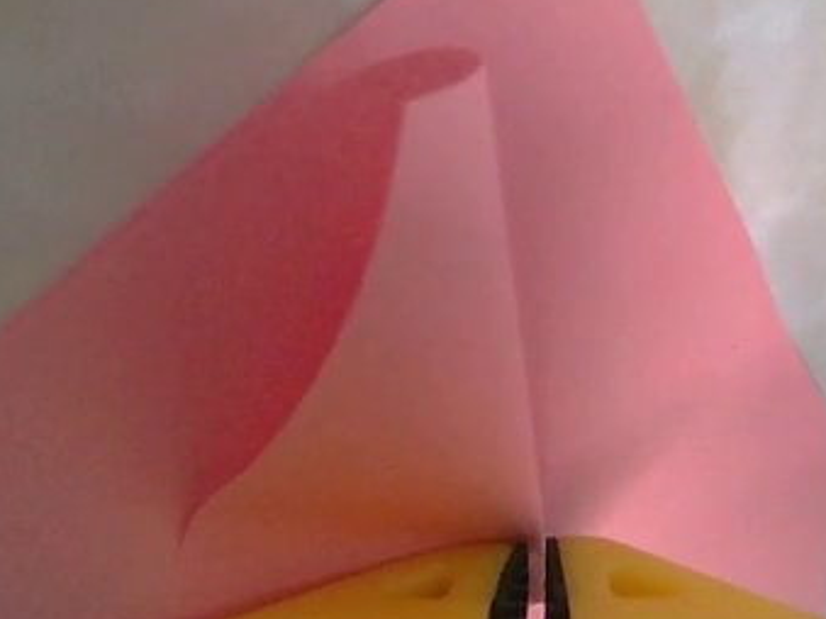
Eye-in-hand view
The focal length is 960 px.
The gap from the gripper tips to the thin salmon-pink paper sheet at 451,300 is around 3.4 centimetres.
